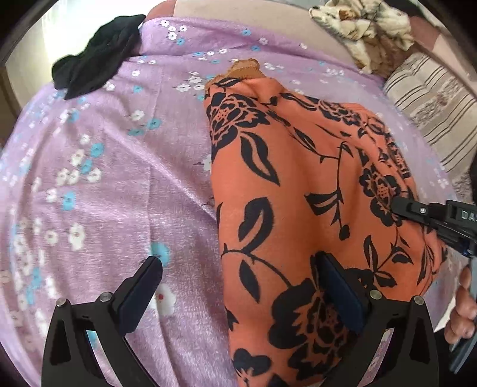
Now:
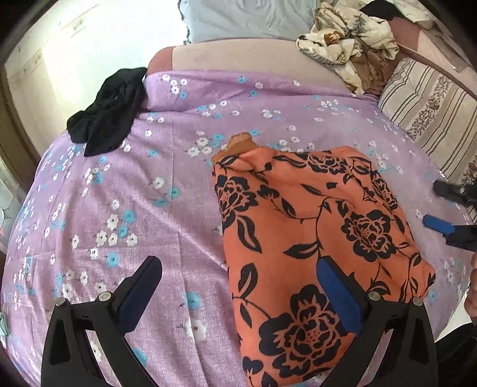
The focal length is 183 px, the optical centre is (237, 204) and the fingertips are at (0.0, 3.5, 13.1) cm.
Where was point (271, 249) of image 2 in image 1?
[291, 182]
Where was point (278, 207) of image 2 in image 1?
[294, 135]
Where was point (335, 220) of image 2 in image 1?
[356, 167]
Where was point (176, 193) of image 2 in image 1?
[156, 124]
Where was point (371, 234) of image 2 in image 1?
[388, 195]
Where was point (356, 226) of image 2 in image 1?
[375, 180]
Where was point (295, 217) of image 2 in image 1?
[315, 152]
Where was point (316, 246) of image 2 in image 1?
[336, 197]
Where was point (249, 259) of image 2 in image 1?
[260, 191]
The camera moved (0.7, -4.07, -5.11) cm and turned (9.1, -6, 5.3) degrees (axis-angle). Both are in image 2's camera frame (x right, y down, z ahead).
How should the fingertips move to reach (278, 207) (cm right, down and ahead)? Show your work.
Match in image 1: (294, 135)
Lens distortion: too large to triangulate
Depth: about 18.1 cm
Right of the camera = (x - centre x) * depth / focal length = (278 - 237) * 18.1 / 183 = 4.1 cm
Down from the camera = (y - centre y) * depth / focal length = (207 - 204) * 18.1 / 183 = 0.3 cm
Offset = (right, down, depth) - fingertips = (4.1, 0.3, 18.1) - (0.0, 3.5, 13.1) = (4.1, -3.2, 5.0) cm
Between the fingers? no
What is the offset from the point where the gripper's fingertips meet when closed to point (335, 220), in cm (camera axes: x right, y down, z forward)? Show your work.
Match in image 1: (356, 167)
Lens distortion: too large to triangulate
Depth: about 17.2 cm
Right of the camera: about 10.3 cm
Down from the camera: about 1.7 cm
Offset = (right, down, depth) - fingertips = (10.3, 1.7, 17.2) - (0.0, 3.5, 13.1) = (10.3, -1.8, 4.1) cm
Between the fingers? no
